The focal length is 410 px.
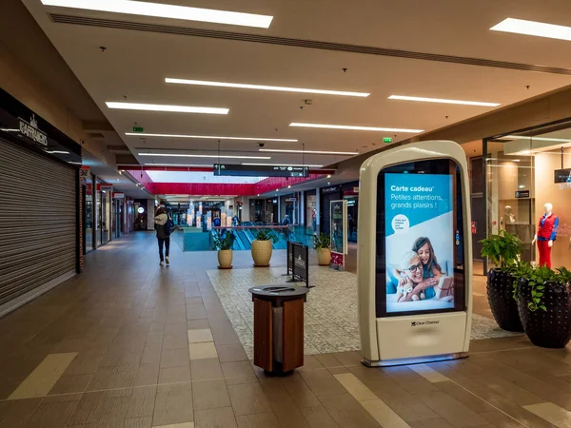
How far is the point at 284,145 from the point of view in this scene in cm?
1174

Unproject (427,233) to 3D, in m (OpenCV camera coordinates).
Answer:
(1.32, 0.18, 3.83)

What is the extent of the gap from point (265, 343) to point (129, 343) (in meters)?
1.83

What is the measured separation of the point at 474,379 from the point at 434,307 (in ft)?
2.22

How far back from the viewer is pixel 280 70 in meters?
5.57

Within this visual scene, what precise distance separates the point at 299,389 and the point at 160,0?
3.59 m

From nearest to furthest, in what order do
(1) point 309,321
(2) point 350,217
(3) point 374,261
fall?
(3) point 374,261
(1) point 309,321
(2) point 350,217

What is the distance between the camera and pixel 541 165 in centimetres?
883

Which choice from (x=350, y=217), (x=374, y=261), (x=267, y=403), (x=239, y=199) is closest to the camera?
(x=267, y=403)

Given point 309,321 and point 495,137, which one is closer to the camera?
point 309,321

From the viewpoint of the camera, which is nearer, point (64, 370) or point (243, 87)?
point (64, 370)

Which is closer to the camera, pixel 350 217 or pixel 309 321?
pixel 309 321

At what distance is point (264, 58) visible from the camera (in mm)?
5109

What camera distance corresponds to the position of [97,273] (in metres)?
9.83

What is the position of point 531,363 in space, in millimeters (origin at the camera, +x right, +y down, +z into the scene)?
(2292, 1397, 3836)

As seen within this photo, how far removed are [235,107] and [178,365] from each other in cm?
492

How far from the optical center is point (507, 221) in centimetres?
950

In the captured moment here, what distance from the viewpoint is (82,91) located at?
784 cm

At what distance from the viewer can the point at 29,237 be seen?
6906mm

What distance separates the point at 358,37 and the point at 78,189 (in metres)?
7.78

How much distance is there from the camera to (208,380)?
11.3 ft

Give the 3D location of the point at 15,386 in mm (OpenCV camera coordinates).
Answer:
(-2196, 1406, 3352)

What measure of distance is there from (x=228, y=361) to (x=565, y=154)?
25.8 feet
